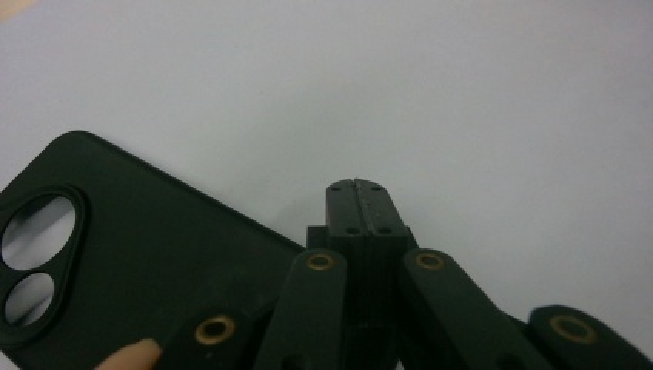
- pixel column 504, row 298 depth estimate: 0.113m
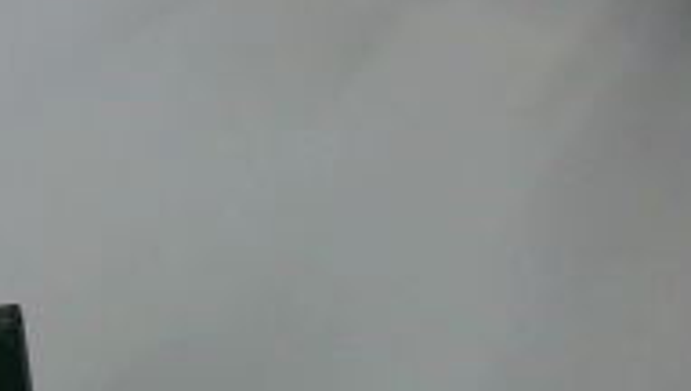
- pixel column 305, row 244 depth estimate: 0.250m
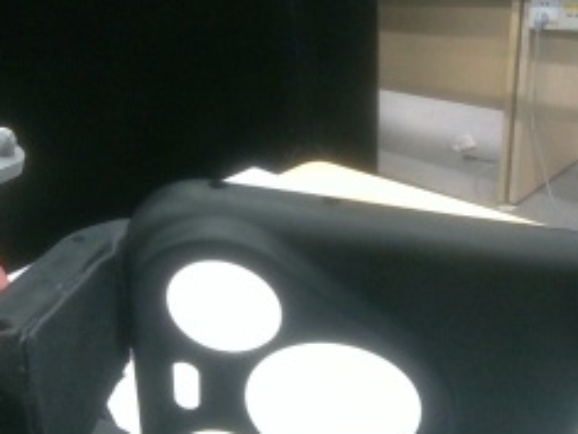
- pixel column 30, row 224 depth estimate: 1.178m
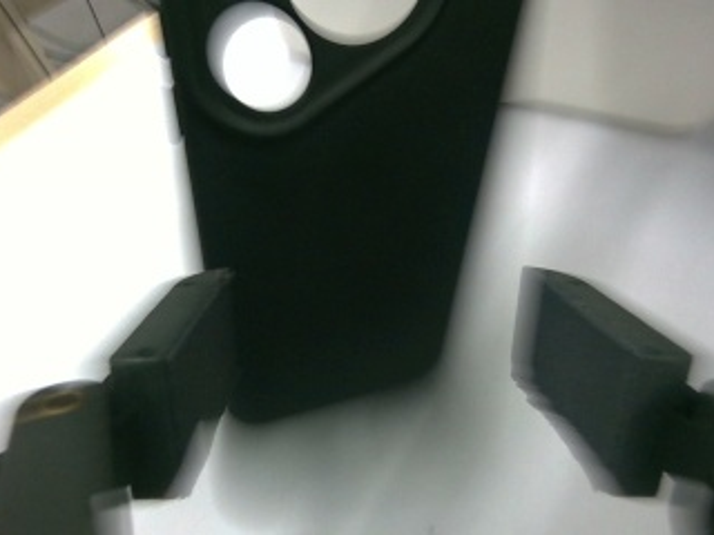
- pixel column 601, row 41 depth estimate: 0.229m
